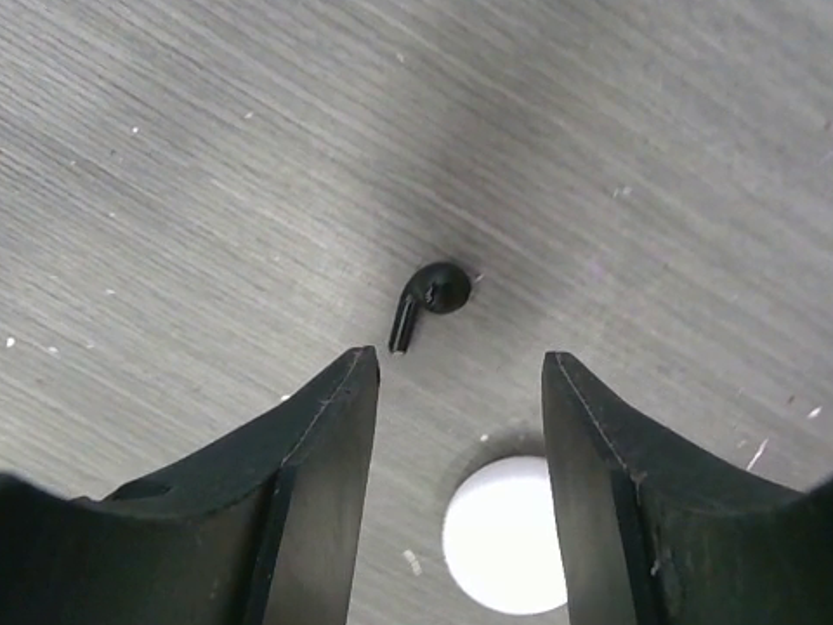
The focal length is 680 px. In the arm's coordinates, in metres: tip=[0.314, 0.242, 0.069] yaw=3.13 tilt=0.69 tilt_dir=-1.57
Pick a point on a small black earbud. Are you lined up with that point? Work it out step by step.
Small black earbud: at (439, 285)
Spot straight below the gripper: (461, 313)
Offset right in the picture ≈ -0.006 m
Offset up in the picture ≈ 0.009 m
Picture right, in the arm's axes = (cos(yaw), sin(yaw)) = (cos(3.13), sin(3.13)) = (-1.000, 0.012)
Picture up, in the arm's axes = (-sin(yaw), cos(yaw)) = (-0.012, -1.000)
Move = offset right × picture right + offset up × picture up = -0.006 × (-1.000, 0.012) + 0.009 × (-0.012, -1.000) = (0.006, -0.009) m
New position = tip + move = (0.314, 0.242) + (0.006, -0.009) = (0.320, 0.233) m
Length of the move = √(0.006² + (-0.009)²) = 0.011 m
Lined up (within 0.02 m)? 0.011 < 0.02, so yes
